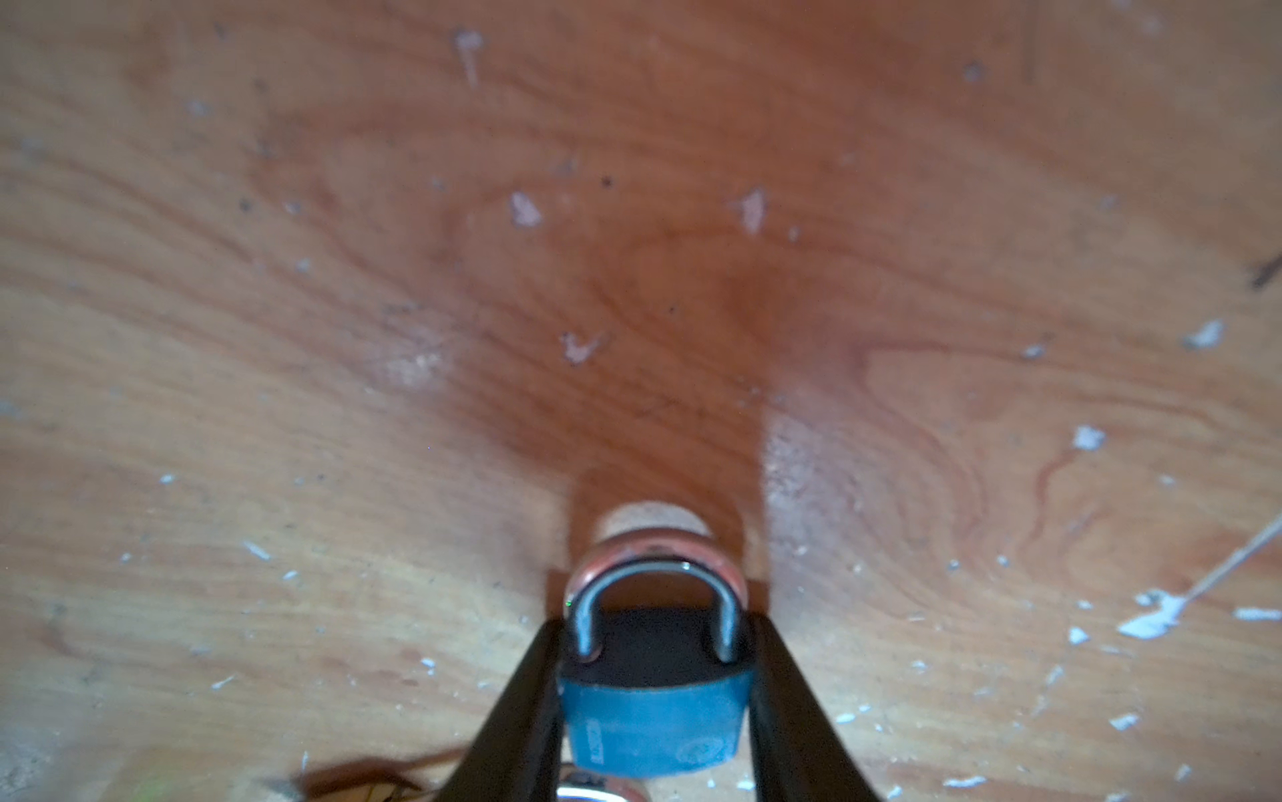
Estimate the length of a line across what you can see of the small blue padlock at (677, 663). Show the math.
Real size ~ 3.5 cm
Edges: (558, 678), (752, 654)
Apparent size = sqrt((752 - 558)**2 + (678 - 654)**2) = 195 px
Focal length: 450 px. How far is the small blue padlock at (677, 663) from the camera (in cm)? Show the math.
Distance = focal length * real size / apparent size = 450 * 3.5 / 195 = 8.1 cm
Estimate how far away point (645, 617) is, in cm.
8.9
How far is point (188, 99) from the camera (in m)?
0.048
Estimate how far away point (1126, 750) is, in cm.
12.4
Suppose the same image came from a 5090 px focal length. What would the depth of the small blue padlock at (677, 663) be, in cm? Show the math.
Distance = focal length * real size / apparent size = 5090 * 3.5 / 195 = 91.4 cm
